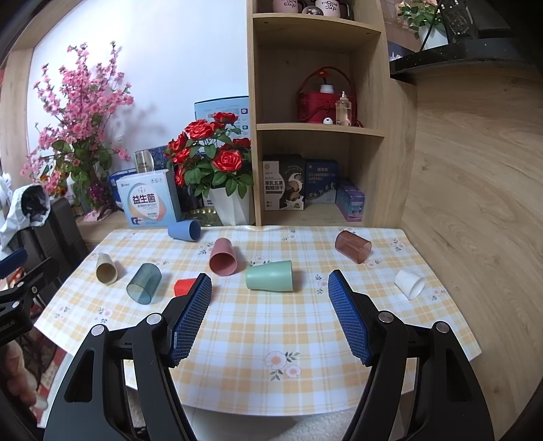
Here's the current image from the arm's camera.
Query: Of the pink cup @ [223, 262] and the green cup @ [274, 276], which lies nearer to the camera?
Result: The green cup, I think.
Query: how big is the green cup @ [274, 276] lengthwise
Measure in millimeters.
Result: 103 mm.
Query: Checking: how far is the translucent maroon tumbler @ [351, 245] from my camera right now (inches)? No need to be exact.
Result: 21 in from the camera.
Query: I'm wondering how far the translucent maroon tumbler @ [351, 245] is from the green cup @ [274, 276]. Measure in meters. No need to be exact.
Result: Around 0.24 m, point to point.
